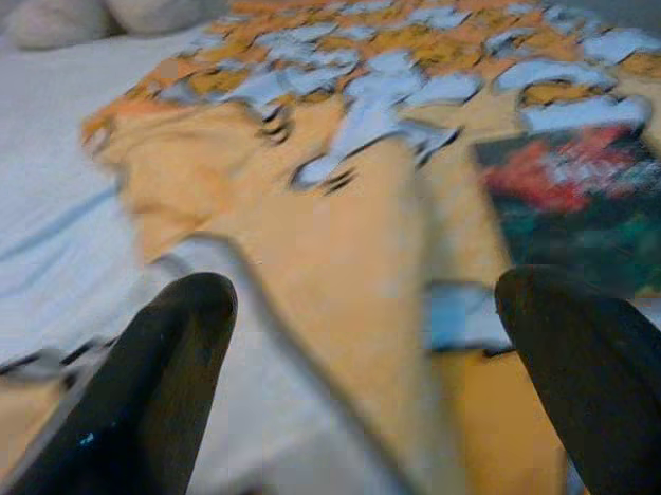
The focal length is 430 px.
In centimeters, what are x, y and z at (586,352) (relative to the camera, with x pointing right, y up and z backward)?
(4.3, -1.8, -7.2)

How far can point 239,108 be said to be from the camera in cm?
48.4

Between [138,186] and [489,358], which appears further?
[138,186]

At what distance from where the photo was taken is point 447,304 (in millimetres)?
258

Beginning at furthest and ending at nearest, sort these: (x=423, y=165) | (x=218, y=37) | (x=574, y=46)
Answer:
(x=218, y=37) → (x=574, y=46) → (x=423, y=165)

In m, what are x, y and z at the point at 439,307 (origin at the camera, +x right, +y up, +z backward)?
(0.065, -0.036, -0.257)

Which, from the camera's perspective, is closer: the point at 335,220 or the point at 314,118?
the point at 335,220

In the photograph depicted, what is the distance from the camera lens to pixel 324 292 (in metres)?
0.213

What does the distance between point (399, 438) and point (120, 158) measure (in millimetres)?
409

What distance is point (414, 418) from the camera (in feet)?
0.579

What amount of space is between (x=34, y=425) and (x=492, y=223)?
0.299 m

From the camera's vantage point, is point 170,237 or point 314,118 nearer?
point 170,237

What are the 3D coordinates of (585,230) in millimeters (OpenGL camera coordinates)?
(169, 11, -283)

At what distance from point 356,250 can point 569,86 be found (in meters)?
0.423

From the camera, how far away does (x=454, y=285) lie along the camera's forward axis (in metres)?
0.268

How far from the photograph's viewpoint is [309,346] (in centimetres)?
19.8

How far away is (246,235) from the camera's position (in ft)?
0.901

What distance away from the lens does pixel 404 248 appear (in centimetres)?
21.7

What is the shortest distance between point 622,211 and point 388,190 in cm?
17.0

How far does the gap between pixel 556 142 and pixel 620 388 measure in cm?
36.1

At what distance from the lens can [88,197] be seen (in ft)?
1.396

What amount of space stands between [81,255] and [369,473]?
297 mm

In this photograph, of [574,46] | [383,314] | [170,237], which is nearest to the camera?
[383,314]
